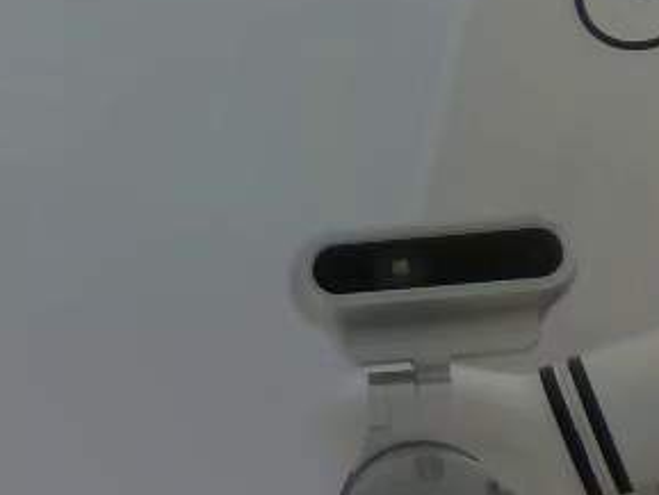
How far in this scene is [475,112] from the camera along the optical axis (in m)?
1.859

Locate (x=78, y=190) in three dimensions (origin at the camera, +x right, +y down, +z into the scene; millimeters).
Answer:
(-168, -38, 919)

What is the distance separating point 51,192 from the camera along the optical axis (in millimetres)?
920

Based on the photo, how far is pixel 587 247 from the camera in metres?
1.858

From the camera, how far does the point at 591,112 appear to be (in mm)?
1867

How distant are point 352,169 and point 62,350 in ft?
0.742

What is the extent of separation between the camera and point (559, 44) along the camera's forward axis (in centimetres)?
187.6

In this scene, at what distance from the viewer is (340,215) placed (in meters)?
0.917

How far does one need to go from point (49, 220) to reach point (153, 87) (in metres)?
0.114

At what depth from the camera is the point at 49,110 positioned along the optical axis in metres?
0.922

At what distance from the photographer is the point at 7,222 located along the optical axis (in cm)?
92.1

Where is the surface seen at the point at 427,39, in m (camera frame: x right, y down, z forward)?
(0.064, -0.137, 0.916)

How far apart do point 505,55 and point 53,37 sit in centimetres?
104.1

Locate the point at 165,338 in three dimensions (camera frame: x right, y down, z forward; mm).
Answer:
(-108, 60, 914)

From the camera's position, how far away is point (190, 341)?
914 millimetres

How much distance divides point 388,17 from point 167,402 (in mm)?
293
